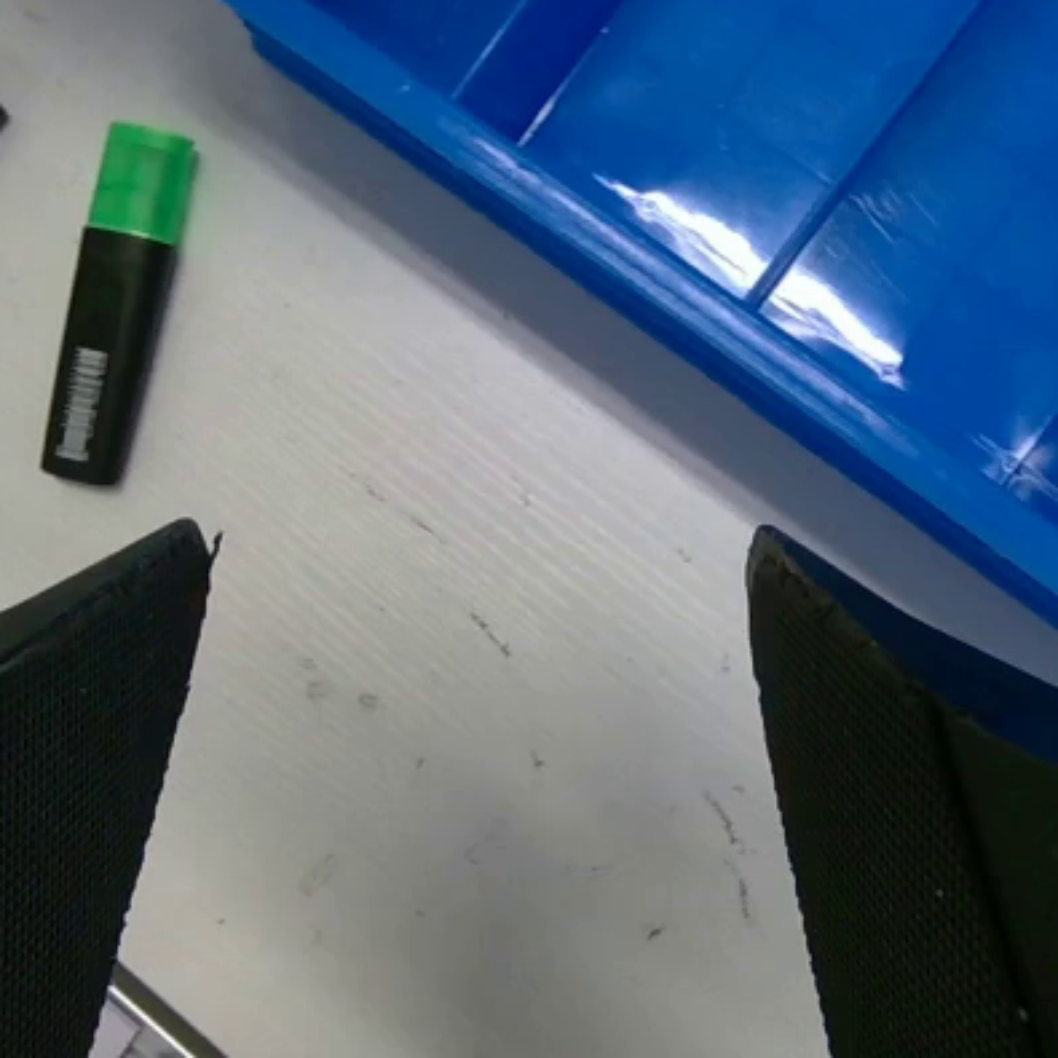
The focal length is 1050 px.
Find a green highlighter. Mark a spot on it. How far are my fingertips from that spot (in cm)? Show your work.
Where the fingertips would meet: at (472, 548), depth ≈ 14.9 cm
Green highlighter: at (111, 304), depth ≈ 30.1 cm
Forward = object depth - fingertip depth = 30.1 - 14.9 = 15.2 cm
Right of the fingertips ≈ -11.1 cm
Down from the fingertips ≈ -5.3 cm
Total distance = √(forward² + right² + down²) = √(15.2² + (-11.1)² + (-5.3)²) = 19.6 cm
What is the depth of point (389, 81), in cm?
22.0
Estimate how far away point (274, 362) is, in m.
0.307
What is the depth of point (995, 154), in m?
0.281
